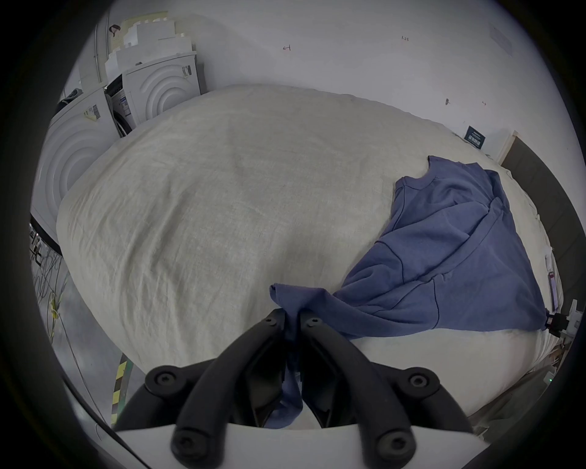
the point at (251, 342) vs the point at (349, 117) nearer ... The point at (251, 342)
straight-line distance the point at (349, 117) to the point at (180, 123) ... 48.4 centimetres
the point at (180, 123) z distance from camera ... 37.1 centimetres
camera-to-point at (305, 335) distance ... 7.8 centimetres
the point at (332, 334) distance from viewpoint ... 7.5 centimetres
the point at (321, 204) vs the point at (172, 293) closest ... The point at (172, 293)
